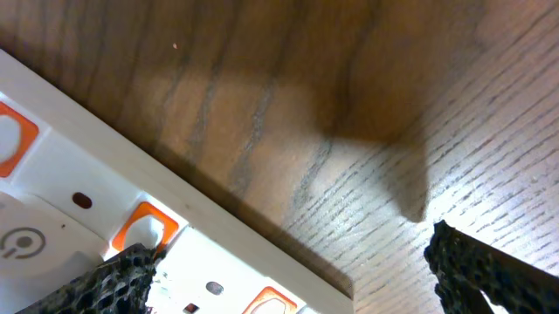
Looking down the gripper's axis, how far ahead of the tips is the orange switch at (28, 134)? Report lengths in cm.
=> Something like 1.1 centimeters.
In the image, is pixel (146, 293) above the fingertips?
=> No.
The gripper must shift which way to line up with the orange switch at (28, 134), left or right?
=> Going by the photo, left.
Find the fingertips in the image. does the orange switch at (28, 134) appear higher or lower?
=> In the image, the orange switch at (28, 134) appears higher than the fingertips.
